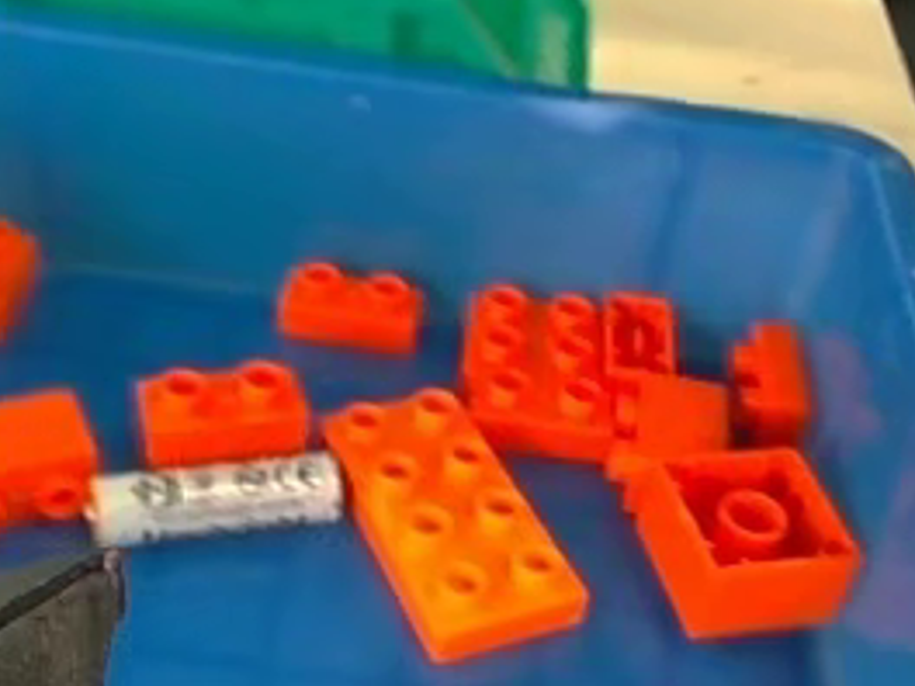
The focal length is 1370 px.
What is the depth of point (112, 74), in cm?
28.1
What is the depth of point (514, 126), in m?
0.284
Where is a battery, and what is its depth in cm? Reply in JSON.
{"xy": [143, 507], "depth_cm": 24.1}
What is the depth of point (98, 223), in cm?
30.1
